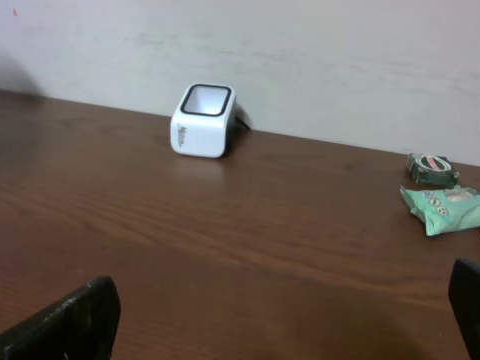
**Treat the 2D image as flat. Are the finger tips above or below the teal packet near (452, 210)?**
below

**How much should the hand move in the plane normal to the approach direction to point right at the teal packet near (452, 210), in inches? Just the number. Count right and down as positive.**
(8.4, 5.0)

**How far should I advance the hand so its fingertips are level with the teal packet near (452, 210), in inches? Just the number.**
10.6

